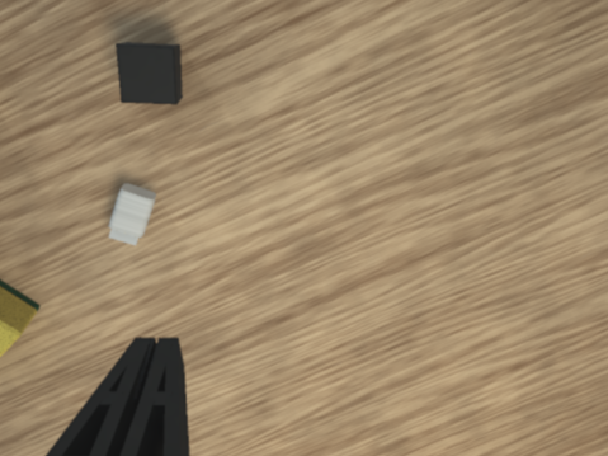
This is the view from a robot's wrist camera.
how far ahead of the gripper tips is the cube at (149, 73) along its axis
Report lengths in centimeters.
20.2
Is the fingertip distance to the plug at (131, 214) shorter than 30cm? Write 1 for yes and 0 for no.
1
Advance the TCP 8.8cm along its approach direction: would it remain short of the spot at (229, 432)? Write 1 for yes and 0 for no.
1
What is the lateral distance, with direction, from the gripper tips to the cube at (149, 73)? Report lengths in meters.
0.054 left
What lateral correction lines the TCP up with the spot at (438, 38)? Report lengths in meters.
0.139 right
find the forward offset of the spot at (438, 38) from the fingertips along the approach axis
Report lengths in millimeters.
263
